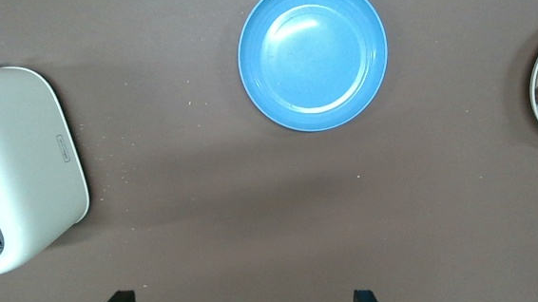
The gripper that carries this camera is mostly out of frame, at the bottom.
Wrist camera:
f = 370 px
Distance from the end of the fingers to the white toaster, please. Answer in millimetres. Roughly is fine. That's about 347 millimeters.
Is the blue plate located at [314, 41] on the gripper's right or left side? The answer is right.
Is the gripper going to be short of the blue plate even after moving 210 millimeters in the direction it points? Yes
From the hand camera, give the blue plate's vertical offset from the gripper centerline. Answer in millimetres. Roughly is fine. Looks like 191 millimeters up.
